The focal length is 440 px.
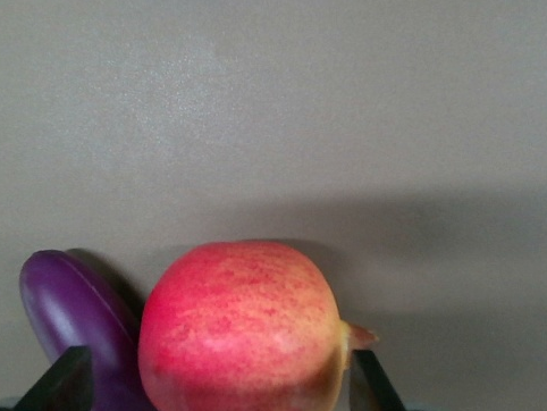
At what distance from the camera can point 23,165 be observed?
0.676 ft

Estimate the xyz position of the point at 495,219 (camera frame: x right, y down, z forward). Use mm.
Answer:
(97, 6, 197)

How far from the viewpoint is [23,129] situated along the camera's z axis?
0.670ft

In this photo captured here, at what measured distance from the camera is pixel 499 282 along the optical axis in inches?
7.85

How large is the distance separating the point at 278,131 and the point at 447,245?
0.091 m

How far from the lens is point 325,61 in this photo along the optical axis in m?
0.193

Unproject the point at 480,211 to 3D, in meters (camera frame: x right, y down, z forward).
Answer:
(0.091, 0.003, 0.196)

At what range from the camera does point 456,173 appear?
0.195 metres

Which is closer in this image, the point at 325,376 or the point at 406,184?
the point at 325,376

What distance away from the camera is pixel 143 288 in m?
0.210

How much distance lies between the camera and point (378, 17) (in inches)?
7.47

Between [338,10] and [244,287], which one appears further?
[338,10]

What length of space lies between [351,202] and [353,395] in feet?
0.278

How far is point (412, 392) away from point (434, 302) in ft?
0.144

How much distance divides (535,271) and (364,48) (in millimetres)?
124

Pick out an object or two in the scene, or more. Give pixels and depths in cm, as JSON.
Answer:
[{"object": "red fruit", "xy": [243, 343], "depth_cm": 13.4}]

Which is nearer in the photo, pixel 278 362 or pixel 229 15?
pixel 278 362

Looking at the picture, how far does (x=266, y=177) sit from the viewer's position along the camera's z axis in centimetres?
20.0
